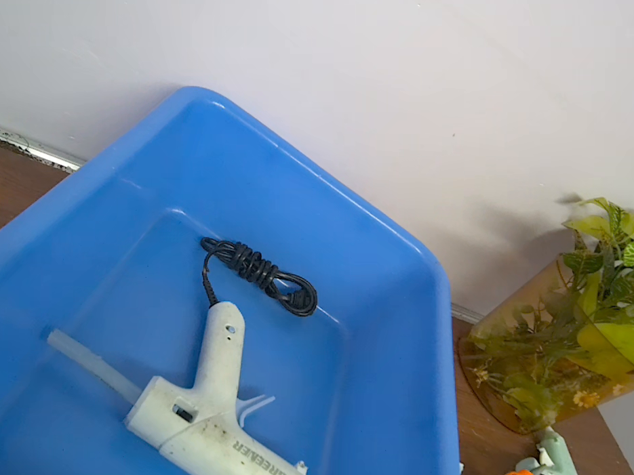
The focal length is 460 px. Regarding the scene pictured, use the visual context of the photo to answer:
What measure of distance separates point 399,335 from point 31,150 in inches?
15.74

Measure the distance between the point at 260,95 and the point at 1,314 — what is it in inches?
11.88

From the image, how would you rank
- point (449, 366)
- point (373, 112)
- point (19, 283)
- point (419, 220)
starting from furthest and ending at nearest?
point (419, 220) → point (373, 112) → point (449, 366) → point (19, 283)

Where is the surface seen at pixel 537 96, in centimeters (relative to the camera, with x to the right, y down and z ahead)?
(21.9, -13.3, 49.3)

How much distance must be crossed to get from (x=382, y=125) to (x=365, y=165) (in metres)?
0.050

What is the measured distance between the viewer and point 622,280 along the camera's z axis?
0.511 metres

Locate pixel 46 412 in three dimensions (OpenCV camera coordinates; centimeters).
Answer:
(-18.0, 10.8, 28.1)

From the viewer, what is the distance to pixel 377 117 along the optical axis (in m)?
0.484

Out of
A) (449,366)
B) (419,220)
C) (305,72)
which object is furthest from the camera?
(419,220)

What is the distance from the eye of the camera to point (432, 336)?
39.6 centimetres

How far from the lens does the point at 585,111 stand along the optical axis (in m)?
0.512

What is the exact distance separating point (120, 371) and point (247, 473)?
12.0 cm

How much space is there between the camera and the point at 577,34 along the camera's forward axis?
0.453 meters

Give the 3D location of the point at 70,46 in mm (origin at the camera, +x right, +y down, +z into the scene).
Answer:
(-222, -160, 390)

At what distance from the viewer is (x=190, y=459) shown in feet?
0.954

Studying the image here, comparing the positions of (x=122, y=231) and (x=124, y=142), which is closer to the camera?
(x=124, y=142)

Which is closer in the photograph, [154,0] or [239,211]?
[154,0]

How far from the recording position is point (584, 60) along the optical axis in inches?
18.56

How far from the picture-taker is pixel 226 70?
42.6 cm

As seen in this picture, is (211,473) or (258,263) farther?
(258,263)

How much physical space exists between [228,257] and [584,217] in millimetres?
452

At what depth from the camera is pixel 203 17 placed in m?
0.393

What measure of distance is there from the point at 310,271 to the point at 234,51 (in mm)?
221
